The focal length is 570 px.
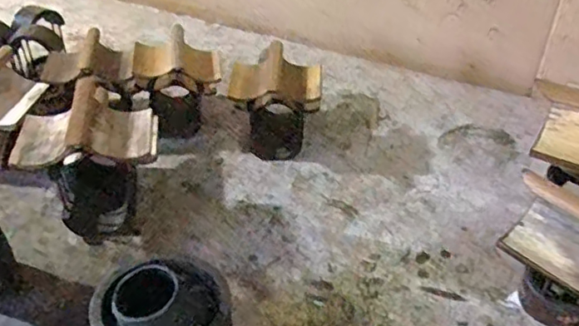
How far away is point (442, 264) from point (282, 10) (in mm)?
556

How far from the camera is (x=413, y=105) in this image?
2.675 ft

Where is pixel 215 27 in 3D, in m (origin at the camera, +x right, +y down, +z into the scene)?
(-0.128, -0.233, 0.981)

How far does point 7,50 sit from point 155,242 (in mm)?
314

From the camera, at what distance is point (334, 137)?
75.7 cm

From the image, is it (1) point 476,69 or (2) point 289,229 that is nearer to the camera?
(2) point 289,229

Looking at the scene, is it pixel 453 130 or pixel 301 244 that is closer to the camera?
pixel 301 244

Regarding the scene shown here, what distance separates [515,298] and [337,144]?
0.960ft

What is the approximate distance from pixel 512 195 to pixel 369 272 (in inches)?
8.11

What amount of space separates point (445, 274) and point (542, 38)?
38.5 centimetres

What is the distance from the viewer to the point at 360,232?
2.075 feet

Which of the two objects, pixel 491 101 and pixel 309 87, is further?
pixel 491 101

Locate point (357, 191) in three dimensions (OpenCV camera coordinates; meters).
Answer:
(0.081, 0.034, 0.684)

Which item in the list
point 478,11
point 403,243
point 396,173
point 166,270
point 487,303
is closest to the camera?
point 166,270

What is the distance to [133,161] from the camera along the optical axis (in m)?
0.560

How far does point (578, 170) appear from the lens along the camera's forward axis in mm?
571

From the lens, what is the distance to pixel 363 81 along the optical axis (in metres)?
0.868

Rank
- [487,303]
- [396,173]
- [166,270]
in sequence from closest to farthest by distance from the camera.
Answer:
[166,270] → [487,303] → [396,173]

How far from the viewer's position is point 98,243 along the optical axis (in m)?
0.623

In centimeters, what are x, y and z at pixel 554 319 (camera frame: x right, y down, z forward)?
(24.7, 14.6, 53.1)

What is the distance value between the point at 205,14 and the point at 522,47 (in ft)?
1.799

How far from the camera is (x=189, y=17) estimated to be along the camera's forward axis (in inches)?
40.18

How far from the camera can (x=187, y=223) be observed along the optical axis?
65.0 centimetres
